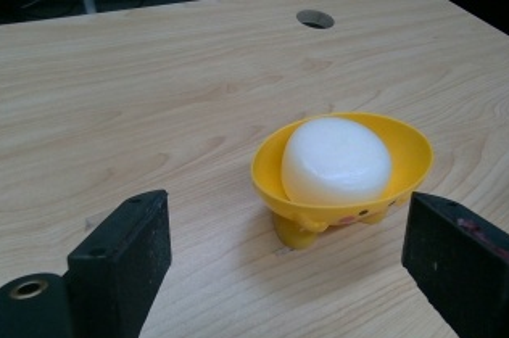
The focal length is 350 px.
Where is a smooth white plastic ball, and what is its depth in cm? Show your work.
Pixel: (337, 164)
Endpoints: (282, 161), (390, 161)
Size in pixels = 390 - 282 = 108 px
Real size ≈ 6.4 cm
Distance = focal length * real size / size in pixels = 350 * 6.4 / 108 = 20.7 cm
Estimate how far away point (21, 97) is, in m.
0.30
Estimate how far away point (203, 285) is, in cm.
21.4
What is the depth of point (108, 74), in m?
0.33
